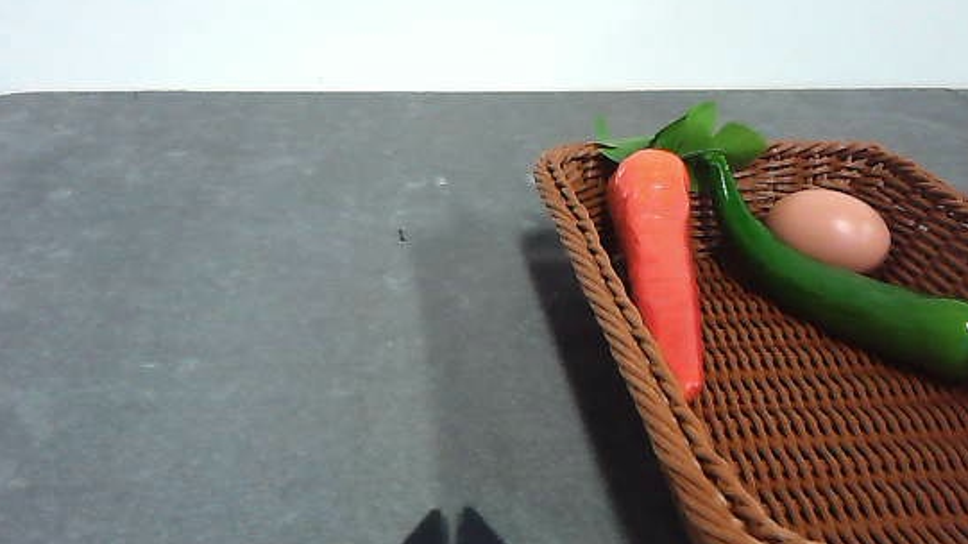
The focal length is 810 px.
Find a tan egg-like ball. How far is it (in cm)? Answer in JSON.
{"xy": [836, 228], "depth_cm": 39.3}
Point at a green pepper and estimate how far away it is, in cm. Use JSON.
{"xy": [951, 339], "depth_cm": 32.0}
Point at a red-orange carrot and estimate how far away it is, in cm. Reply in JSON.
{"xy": [648, 192], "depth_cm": 37.3}
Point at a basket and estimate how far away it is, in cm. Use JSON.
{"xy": [840, 478], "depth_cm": 29.3}
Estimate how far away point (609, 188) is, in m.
0.399
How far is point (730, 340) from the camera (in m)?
0.367
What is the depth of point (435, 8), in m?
0.688
